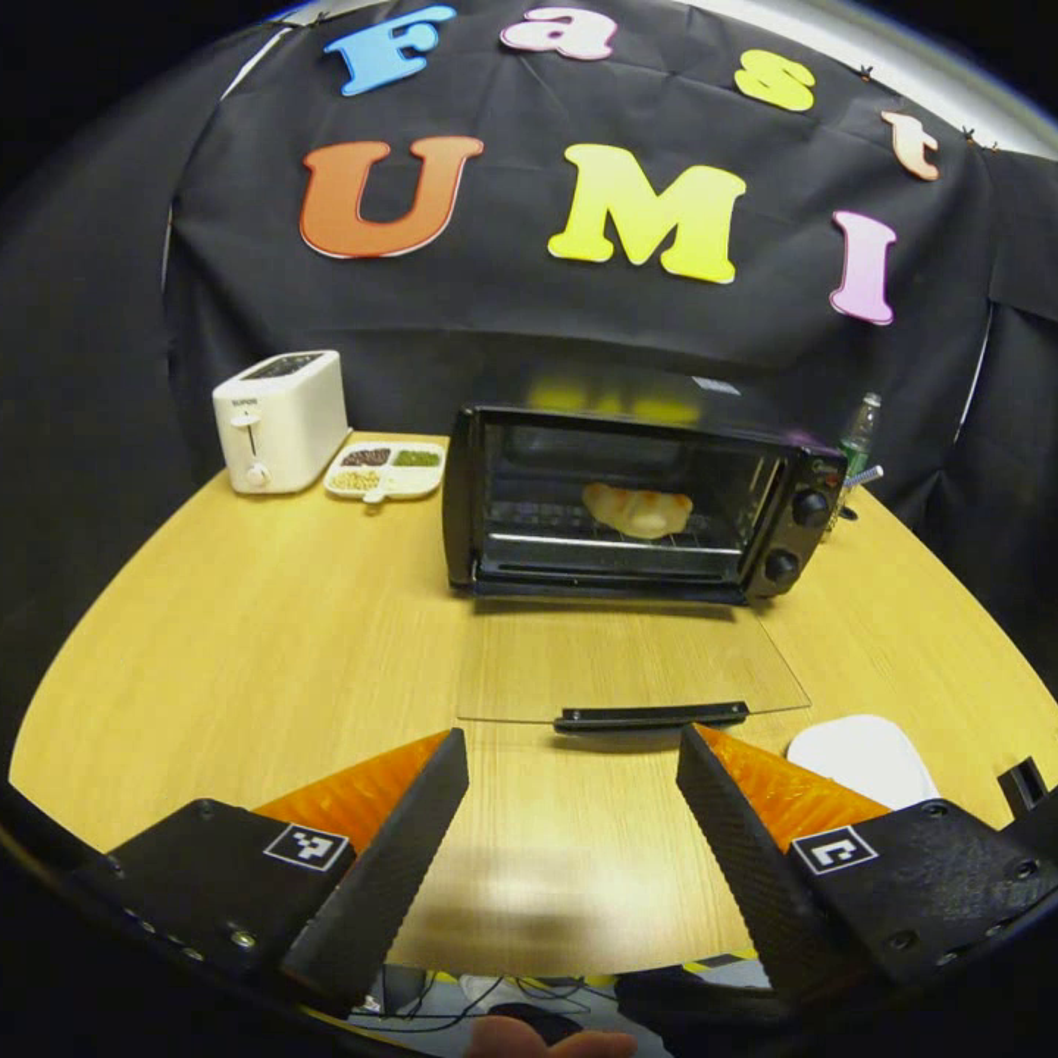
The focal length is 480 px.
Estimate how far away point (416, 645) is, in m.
0.35
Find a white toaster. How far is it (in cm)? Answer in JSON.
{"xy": [279, 413], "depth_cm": 42.3}
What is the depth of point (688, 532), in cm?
42.9
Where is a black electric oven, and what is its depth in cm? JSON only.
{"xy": [573, 497], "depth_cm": 45.0}
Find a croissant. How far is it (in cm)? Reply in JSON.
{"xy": [645, 512], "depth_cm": 39.8}
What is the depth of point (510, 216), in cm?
56.0
